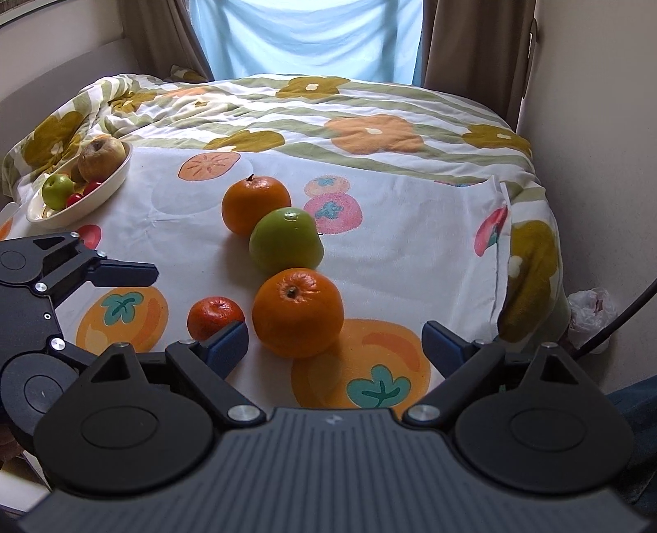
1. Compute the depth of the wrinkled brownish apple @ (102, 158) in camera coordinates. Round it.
~31 centimetres
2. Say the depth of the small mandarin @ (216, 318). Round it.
~18 centimetres
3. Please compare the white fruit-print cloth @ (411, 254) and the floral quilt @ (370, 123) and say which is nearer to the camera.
The white fruit-print cloth
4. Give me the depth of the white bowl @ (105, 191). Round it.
~30 centimetres
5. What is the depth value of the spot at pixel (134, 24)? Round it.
~117 centimetres
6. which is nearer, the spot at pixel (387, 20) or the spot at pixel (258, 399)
The spot at pixel (258, 399)
